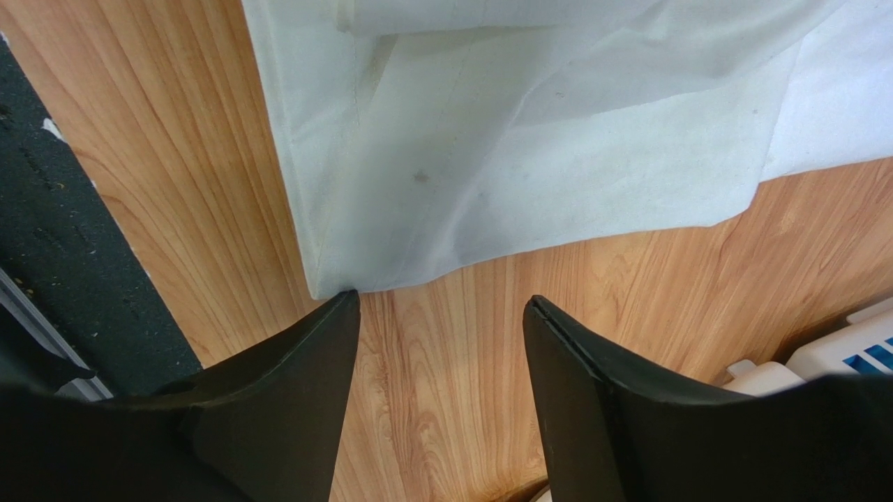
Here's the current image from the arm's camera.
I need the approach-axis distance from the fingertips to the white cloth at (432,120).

17 mm

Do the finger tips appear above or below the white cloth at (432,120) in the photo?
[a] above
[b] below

[b] below

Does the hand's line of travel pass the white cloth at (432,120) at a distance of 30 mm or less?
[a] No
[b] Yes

[a] No

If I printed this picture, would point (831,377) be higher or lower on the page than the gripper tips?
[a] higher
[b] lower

[b] lower

